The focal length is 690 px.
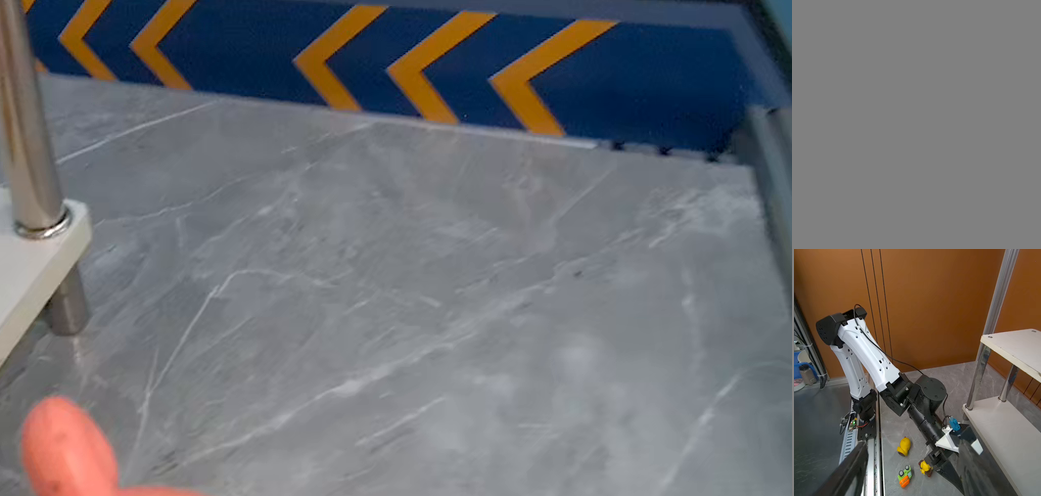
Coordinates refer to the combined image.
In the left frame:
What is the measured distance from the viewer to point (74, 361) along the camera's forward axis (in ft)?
1.106

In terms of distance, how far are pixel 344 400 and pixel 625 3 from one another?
38.7cm

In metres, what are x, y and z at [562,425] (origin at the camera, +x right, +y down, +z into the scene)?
(0.072, 0.080, 0.361)

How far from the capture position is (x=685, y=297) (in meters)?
0.446

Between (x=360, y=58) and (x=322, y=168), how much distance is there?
16.6 cm

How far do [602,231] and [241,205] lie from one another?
8.75 inches

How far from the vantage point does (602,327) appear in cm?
41.9

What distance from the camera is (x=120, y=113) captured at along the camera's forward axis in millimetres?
547

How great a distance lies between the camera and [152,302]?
1.253 ft

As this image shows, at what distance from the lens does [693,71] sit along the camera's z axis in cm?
62.4

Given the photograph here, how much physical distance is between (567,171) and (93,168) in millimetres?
333

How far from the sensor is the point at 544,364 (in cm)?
39.0

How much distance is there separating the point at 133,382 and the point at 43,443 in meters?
0.294

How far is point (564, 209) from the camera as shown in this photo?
50.3 cm

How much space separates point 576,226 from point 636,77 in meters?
0.188

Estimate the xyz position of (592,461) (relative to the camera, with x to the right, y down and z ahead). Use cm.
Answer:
(8.2, 9.1, 34.7)

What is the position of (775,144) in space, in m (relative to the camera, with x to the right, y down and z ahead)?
(0.241, -0.061, 0.593)

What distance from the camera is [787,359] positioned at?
16.50 inches
